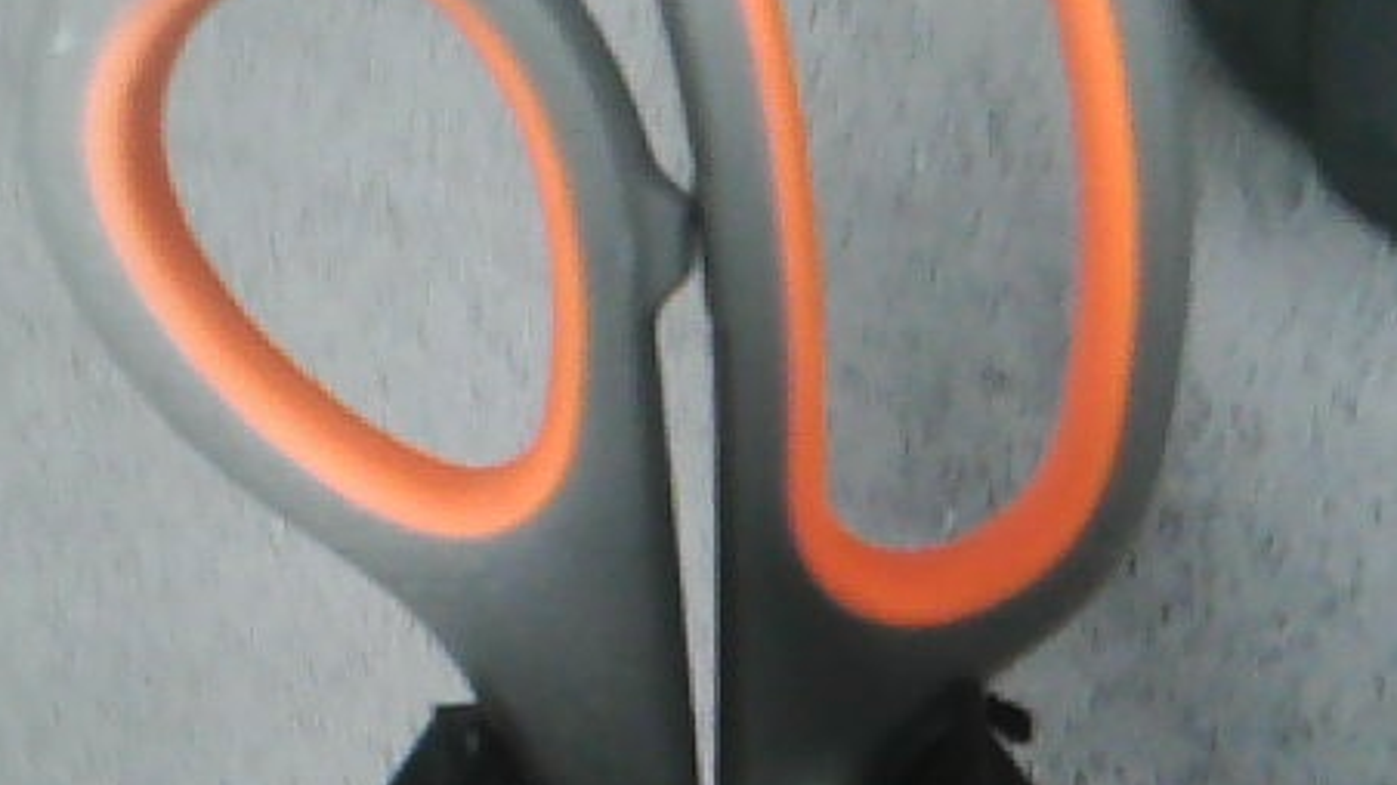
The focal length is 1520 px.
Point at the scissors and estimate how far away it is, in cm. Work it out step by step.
Position in the image: (539, 560)
Endpoints: (389, 589), (1176, 105)
Size in pixels = √((1176 - 389)² + (589 - 105)²) = 924 px
Actual size ≈ 6.3 cm
Depth = focal length · actual size / size in pixels = 1520 · 6.3 / 924 = 10.4 cm
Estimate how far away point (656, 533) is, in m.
0.106
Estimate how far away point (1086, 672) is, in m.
0.312
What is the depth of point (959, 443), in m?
0.328
